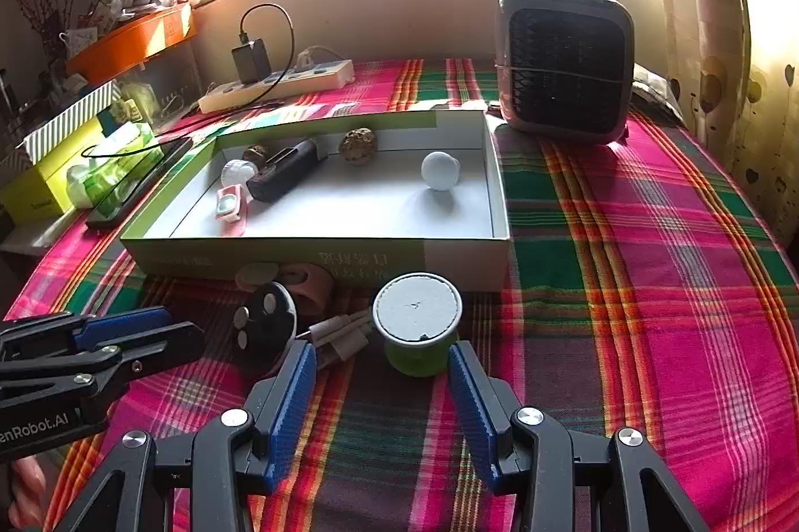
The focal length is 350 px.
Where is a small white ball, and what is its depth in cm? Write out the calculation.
Position in the image: (439, 167)
Opposite edges: (421, 167), (459, 175)
Size in the image = √((459 - 421)² + (175 - 167)²) = 39 px
Real size ≈ 2.5 cm
Depth = focal length × real size / size in the image = 350 × 2.5 / 39 = 22.4 cm
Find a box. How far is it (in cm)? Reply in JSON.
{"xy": [372, 224], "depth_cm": 21.6}
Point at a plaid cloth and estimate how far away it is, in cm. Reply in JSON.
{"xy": [652, 307], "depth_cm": 14.2}
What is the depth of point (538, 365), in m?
0.137
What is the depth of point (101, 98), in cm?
38.0
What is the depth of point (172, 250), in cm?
18.9
